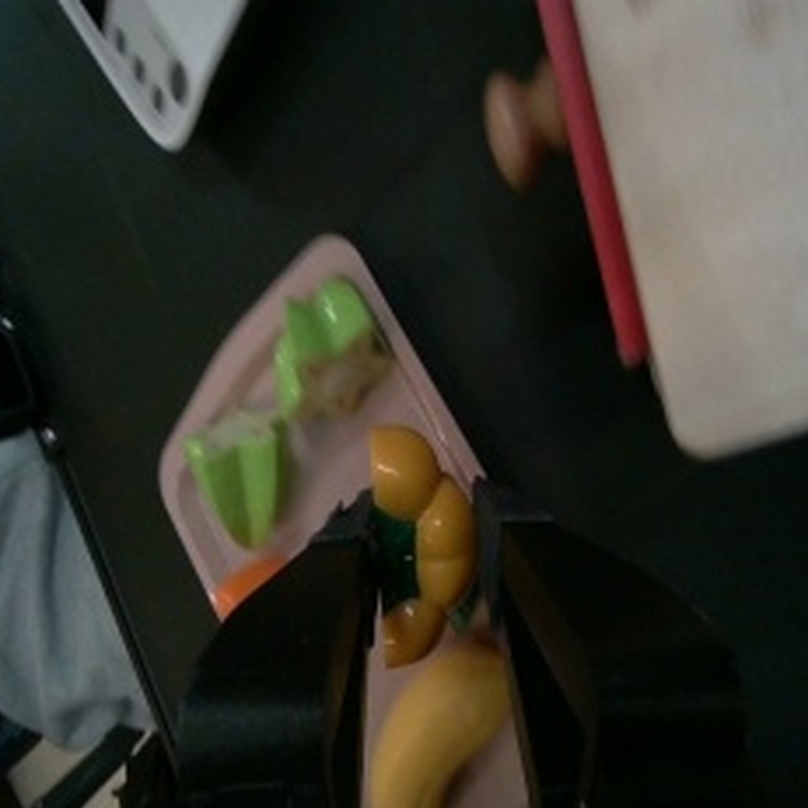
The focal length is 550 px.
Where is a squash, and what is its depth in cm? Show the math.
Pixel: (431, 718)
Opposite edges: (386, 718), (470, 761)
Apparent size = sqrt((470 - 386)^2 + (761 - 718)^2) = 94 px
True size: about 3.8 cm
Distance from the camera = focal length * true size / apparent size = 550 * 3.8 / 94 = 22.2 cm
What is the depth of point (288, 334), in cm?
21.5
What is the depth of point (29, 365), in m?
0.344
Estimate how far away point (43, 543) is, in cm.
53.5
